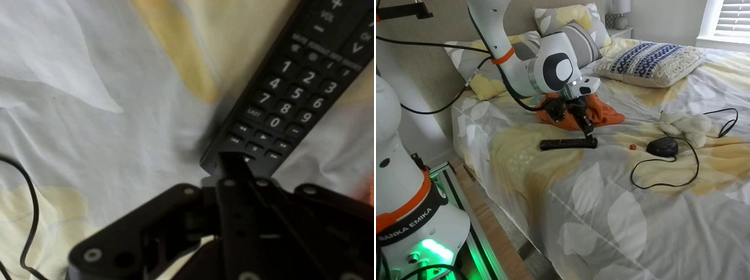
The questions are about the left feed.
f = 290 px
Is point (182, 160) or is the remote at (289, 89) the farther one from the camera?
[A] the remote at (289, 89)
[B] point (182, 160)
[B] point (182, 160)
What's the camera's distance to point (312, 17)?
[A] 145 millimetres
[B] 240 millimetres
[A] 145 millimetres
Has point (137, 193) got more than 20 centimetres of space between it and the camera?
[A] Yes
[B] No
[A] Yes
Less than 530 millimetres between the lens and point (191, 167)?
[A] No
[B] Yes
[B] Yes
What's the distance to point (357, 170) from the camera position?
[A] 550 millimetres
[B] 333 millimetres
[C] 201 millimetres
[C] 201 millimetres
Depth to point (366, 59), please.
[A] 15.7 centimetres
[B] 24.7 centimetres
[A] 15.7 centimetres
